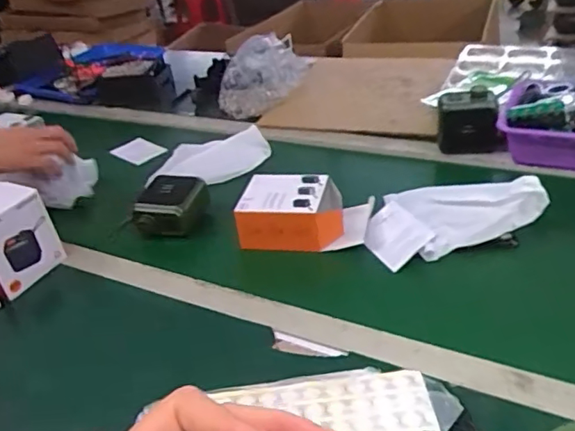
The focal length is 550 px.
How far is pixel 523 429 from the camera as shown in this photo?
46.0cm

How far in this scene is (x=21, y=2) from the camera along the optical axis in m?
2.086

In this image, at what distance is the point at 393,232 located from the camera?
71.7 centimetres

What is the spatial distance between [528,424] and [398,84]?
0.834 meters

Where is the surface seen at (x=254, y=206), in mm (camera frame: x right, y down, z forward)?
(-44, -13, 742)

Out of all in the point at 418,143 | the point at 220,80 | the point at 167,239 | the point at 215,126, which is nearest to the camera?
the point at 167,239

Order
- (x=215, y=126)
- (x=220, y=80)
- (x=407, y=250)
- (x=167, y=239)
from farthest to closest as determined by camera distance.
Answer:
1. (x=220, y=80)
2. (x=215, y=126)
3. (x=167, y=239)
4. (x=407, y=250)

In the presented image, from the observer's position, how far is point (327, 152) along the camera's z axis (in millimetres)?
993

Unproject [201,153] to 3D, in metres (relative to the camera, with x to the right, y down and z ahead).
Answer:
(-0.145, -0.105, 0.929)

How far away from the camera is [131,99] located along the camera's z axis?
4.220 ft

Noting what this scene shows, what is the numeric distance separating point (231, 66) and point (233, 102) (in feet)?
0.251

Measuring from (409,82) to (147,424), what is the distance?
109.1 cm

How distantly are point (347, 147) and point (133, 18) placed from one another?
4.697ft

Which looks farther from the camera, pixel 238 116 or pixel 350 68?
pixel 350 68

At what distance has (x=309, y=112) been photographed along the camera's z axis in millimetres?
1096

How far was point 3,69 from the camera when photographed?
1.411 metres

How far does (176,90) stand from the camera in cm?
129.2

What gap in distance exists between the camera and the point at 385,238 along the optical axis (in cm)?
71.8

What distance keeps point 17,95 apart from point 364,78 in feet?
2.812

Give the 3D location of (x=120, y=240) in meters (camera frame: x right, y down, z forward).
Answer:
(-0.247, 0.038, 0.813)

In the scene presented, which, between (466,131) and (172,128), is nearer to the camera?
(466,131)

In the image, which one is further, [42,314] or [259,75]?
[259,75]

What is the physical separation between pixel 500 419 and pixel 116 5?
1.924 metres
